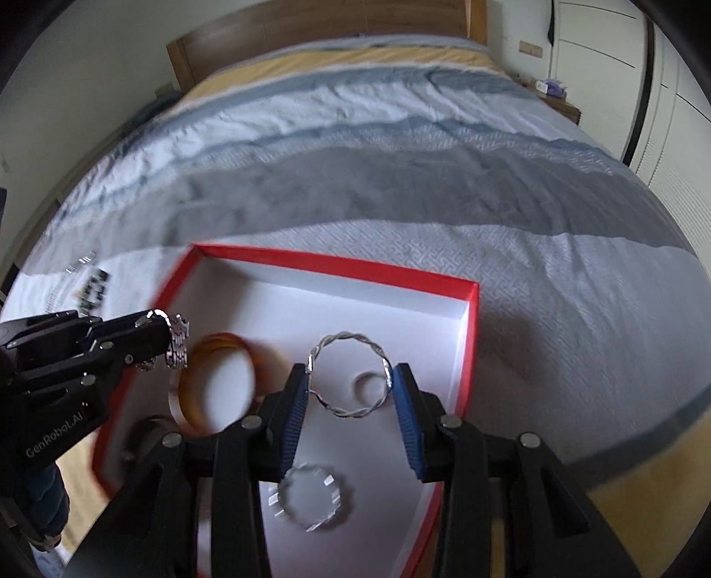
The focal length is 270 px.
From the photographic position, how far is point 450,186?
23.2 centimetres

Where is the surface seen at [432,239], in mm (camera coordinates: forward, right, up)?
(193, 60, 44)

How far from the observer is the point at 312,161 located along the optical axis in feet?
0.958

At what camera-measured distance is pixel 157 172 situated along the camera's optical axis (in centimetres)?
39.7

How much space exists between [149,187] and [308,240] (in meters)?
0.392

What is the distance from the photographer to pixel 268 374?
0.157 metres

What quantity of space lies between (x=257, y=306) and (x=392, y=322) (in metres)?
0.093

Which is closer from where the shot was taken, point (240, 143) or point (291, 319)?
point (291, 319)

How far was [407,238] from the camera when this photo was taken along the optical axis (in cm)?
19.6

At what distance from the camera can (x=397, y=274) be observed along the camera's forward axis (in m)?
0.144

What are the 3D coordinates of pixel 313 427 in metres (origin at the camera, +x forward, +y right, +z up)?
(0.138, -0.021, -0.070)

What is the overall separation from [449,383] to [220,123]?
68.3 cm

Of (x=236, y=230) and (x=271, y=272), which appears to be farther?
(x=236, y=230)

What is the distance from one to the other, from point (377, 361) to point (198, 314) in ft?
0.457

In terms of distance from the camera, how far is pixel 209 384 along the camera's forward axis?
0.514 ft

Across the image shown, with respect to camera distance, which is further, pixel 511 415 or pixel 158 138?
pixel 158 138

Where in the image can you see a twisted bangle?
[349,374]

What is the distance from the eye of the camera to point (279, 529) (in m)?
0.106
